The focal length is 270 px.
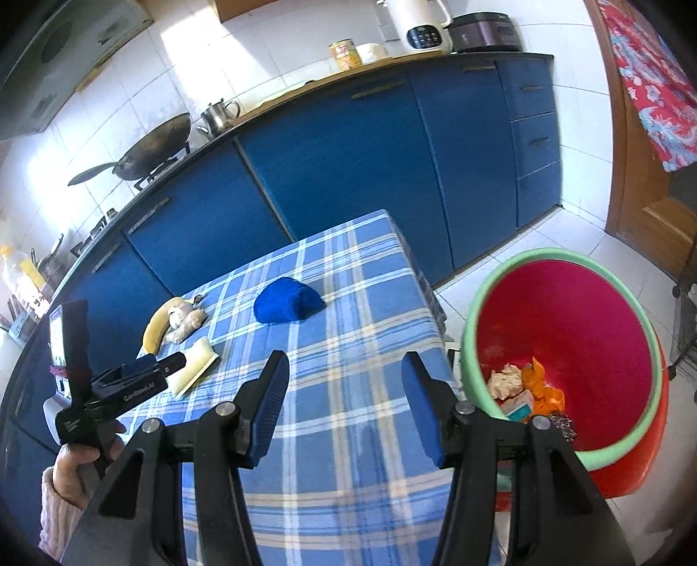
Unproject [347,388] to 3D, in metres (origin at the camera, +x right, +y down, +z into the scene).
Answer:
(0.001, 0.088, 0.224)

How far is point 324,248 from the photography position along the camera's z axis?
1.357ft

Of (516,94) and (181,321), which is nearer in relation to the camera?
(181,321)

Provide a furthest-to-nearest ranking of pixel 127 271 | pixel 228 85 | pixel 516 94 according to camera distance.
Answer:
1. pixel 228 85
2. pixel 516 94
3. pixel 127 271

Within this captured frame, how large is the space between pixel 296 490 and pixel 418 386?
0.160 m

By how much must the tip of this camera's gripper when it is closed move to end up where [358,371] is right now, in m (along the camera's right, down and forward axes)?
(0.010, 0.039, 0.105)

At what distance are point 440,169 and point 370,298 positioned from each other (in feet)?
2.024

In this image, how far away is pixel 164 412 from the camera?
0.917 feet

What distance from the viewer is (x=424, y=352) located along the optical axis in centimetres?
22.1

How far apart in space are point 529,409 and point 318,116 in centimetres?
69.8

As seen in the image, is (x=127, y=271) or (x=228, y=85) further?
(x=228, y=85)

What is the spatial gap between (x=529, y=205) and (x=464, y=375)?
108.3 cm

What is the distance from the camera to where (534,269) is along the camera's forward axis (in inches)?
10.46

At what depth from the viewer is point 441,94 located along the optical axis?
22.69 inches

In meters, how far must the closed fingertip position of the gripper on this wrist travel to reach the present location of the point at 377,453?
0.099

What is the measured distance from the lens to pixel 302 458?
188 mm

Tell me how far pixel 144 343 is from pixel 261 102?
38.16 inches

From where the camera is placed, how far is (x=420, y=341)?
0.231 m

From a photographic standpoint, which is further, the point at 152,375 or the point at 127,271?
the point at 127,271

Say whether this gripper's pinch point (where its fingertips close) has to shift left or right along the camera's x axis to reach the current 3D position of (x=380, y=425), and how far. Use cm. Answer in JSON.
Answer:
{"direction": "right", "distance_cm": 2.5}

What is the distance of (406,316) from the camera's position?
10.13 inches

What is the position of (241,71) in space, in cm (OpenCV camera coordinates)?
(-42.1, -86.7, 74.0)

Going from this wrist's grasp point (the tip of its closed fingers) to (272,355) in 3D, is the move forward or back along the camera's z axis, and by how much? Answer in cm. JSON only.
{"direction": "back", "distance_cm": 1.8}

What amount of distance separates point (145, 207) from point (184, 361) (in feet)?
1.617

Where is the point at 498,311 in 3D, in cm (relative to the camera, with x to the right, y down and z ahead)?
(18.0, 2.8, 28.2)

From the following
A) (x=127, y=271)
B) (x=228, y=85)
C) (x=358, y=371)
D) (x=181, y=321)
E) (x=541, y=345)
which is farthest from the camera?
(x=228, y=85)

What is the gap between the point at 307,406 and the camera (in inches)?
8.85
